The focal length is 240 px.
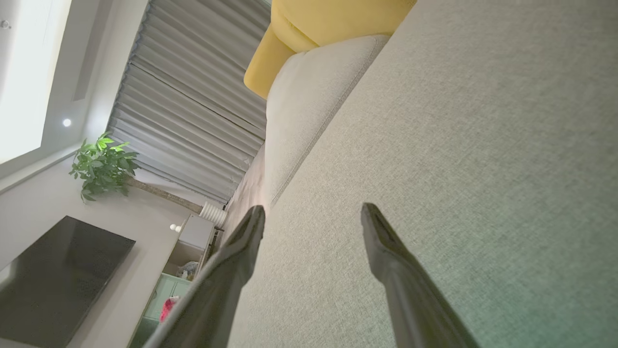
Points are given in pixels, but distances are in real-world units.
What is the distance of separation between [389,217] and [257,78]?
9.317ft

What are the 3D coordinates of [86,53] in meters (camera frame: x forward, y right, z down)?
(2.677, -2.634, -1.663)

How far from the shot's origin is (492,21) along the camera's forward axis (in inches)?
7.36

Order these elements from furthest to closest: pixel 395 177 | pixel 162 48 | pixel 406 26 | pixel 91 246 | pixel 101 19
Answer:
pixel 162 48, pixel 101 19, pixel 91 246, pixel 406 26, pixel 395 177

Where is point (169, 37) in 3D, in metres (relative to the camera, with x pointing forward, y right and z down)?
(3.044, -1.829, -2.050)

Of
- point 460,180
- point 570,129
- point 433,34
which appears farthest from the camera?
point 433,34

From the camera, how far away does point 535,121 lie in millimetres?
131

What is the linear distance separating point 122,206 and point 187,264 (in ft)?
3.924

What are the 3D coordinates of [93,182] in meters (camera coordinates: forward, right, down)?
(2.774, -2.582, -0.138)

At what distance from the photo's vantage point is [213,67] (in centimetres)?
327.7

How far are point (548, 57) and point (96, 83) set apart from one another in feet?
14.525

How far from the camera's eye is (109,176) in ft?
9.449

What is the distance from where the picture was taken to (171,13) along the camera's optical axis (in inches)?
115.56

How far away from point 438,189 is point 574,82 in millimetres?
90

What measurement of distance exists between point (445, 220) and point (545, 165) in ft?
0.189

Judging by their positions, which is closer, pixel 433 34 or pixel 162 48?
pixel 433 34

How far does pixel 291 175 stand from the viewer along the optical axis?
2.146 ft

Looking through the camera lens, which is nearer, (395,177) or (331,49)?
(395,177)

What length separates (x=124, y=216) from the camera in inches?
113.26

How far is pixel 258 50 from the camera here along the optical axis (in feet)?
8.349

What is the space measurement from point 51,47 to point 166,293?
2666 mm

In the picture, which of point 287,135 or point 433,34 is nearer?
point 433,34

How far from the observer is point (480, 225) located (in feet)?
0.442
